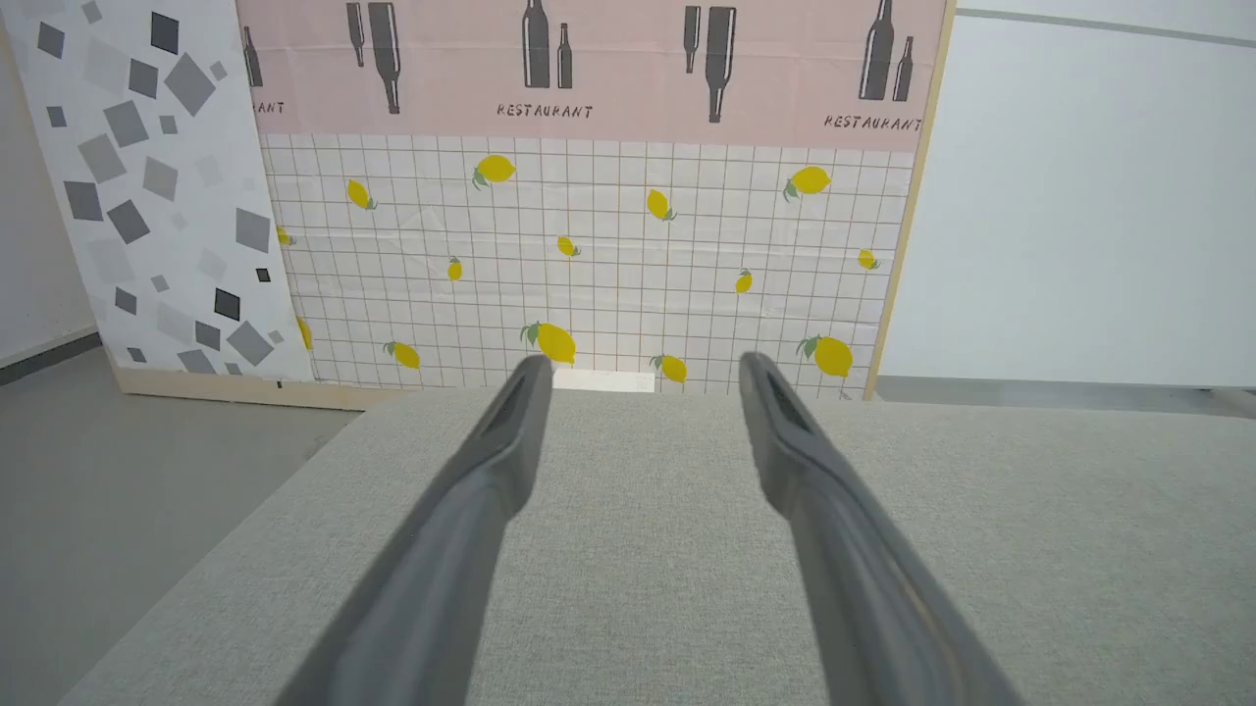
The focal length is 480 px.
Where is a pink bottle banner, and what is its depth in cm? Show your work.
Pixel: (608, 60)
Opposite edges: (249, 76), (933, 76)
Apparent size = 933 - 249 = 684 px
Real size ≈ 121.3 cm
Depth = focal length · real size / apparent size = 480 · 121.3 / 684 = 85.1 cm
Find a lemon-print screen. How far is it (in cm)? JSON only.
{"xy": [589, 255], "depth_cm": 93.9}
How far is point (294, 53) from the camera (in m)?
0.820
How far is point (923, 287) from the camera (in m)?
1.100
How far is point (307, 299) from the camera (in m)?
1.001
